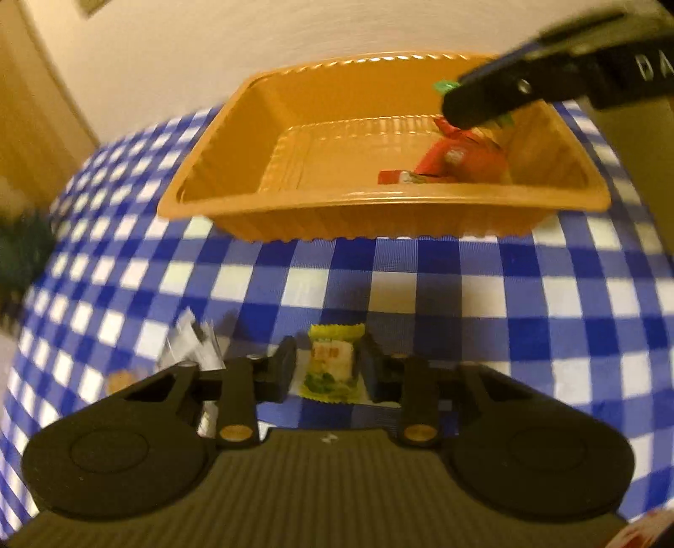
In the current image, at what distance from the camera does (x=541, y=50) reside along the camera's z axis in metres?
0.071

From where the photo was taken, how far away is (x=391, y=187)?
0.486 feet

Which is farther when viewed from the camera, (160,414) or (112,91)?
(112,91)

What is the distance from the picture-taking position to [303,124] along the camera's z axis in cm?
31.8

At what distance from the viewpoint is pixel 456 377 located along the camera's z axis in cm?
8.6

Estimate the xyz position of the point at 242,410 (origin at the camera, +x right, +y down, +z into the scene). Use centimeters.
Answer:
(-2.1, 3.5, 6.9)

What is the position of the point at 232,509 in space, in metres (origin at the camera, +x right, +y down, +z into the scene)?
(-0.016, 0.040, 0.038)

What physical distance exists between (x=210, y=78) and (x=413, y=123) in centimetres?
30.0

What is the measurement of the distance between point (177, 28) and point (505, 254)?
47.1 cm

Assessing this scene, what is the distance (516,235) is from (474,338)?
83 millimetres

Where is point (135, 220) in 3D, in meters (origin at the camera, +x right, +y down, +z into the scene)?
(-0.212, -0.051, 0.296)

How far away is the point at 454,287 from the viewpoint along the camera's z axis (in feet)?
0.596

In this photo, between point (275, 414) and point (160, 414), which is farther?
point (275, 414)

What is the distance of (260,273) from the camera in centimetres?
21.9

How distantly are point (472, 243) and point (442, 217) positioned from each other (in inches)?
1.51

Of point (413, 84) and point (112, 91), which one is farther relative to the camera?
point (112, 91)

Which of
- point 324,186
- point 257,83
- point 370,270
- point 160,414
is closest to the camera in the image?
point 160,414

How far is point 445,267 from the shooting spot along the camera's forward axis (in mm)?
190

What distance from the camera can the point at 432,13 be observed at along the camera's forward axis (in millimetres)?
263

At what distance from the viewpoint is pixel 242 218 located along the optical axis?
0.192m

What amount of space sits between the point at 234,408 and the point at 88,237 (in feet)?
1.207

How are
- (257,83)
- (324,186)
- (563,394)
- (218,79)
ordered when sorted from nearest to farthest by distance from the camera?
(563,394)
(324,186)
(257,83)
(218,79)

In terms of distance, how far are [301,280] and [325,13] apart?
32.2 centimetres
